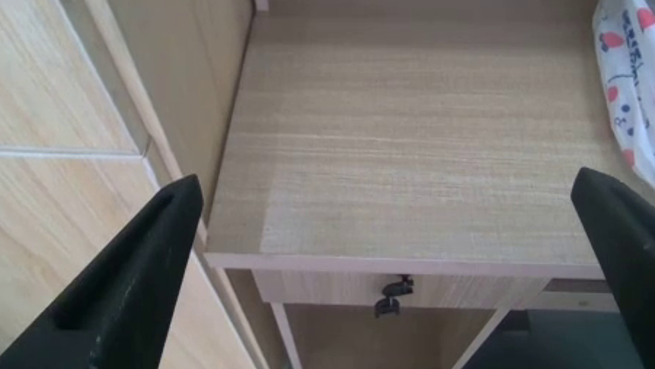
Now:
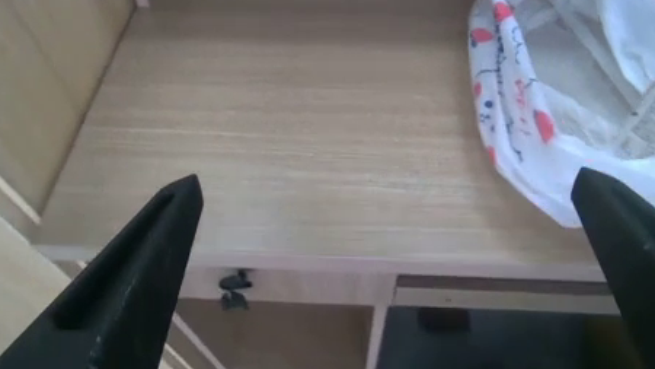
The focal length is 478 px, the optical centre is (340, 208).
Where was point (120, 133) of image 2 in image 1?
[269, 139]
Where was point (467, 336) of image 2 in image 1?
[533, 338]
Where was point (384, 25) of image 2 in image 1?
[506, 30]
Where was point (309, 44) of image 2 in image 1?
[437, 49]
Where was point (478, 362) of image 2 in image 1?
[543, 364]
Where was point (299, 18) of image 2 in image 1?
[420, 23]
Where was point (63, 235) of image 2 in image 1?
[235, 243]
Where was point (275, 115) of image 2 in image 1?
[421, 121]
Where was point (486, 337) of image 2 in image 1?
[549, 339]
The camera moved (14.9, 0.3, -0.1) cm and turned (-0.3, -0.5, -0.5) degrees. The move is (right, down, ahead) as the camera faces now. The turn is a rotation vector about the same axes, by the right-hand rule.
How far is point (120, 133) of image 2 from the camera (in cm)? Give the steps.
Match in image 1: (269, 139)
Lens distortion: small
Without the rotation = (269, 139) rotated by (0.3, 0.5, 0.5) degrees = (274, 136)
Shift in x = 274 - 120 = 154 px
Pixels from centre = 274 - 340 = -66 px
Depth = (focal length · move right - pixels from centre · move ahead) / shift = (478 · 14.9 - (-66) · (-0.1)) / 154 = (7122.2 - 6.6) / 154 = 7115.6 / 154 = 46.2 cm
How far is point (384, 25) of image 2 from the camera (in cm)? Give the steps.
Match in image 1: (506, 30)
Lens distortion: small
Without the rotation = (506, 30) rotated by (0.3, 0.5, 0.5) degrees = (513, 28)
Shift in x = 513 - 384 = 129 px
Pixels from centre = 513 - 340 = 173 px
Depth = (focal length · move right - pixels from centre · move ahead) / shift = (478 · 14.9 - 173 · (-0.1)) / 129 = (7122.2 - (-17.3)) / 129 = 7139.5 / 129 = 55.3 cm
